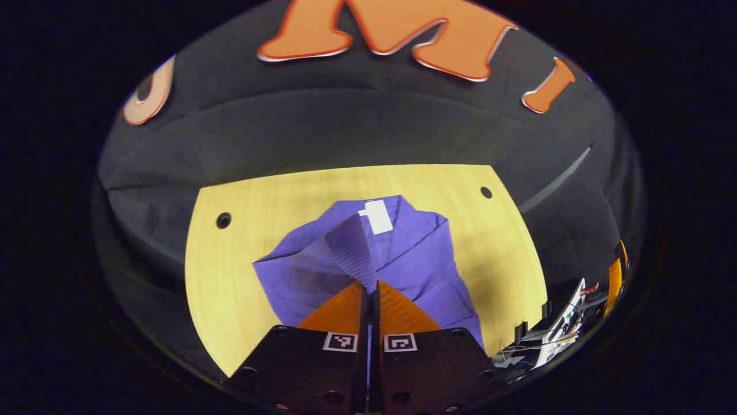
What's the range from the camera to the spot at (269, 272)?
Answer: 35.2 centimetres
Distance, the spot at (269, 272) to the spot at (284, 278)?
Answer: 4.7 centimetres
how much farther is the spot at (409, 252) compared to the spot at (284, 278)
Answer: 8.1 centimetres
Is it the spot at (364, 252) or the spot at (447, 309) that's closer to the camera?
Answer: the spot at (364, 252)
